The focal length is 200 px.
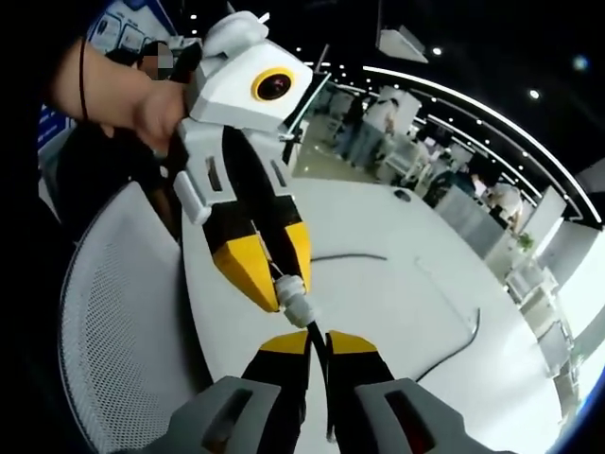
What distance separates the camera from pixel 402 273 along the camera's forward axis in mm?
482

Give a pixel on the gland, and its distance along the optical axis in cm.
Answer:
(296,305), 10.7 cm

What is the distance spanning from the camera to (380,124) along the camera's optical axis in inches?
116.37

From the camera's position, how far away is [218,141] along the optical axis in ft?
0.354

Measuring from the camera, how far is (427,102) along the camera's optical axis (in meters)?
3.590

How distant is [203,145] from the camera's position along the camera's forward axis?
3.88 inches

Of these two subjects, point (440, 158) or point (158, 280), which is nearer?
point (158, 280)

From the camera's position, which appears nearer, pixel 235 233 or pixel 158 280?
pixel 235 233

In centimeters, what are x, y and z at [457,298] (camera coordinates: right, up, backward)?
(45.2, -19.6, -47.8)

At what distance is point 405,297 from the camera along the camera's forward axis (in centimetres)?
41.8

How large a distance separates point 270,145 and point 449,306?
579 millimetres

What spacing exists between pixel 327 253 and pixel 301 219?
31.6cm

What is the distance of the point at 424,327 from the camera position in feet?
1.192

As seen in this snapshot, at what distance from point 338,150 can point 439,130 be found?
212.7 cm

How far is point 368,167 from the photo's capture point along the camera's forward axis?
350.2 centimetres

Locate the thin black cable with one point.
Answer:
[323,364]

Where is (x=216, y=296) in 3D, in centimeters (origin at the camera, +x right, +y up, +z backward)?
(-15.3, -9.9, -28.5)

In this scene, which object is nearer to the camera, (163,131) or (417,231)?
(163,131)

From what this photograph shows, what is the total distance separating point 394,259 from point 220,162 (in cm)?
51.4
